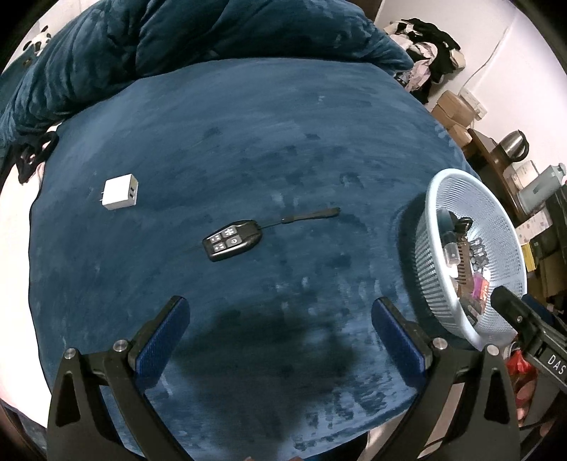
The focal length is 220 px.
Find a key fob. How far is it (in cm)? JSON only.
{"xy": [237, 237], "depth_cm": 22.8}
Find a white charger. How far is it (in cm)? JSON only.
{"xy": [121, 191], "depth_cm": 22.3}
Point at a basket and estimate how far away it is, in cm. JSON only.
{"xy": [453, 189], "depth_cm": 24.9}
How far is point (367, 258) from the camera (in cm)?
24.0
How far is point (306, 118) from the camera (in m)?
0.35
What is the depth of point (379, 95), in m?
0.44
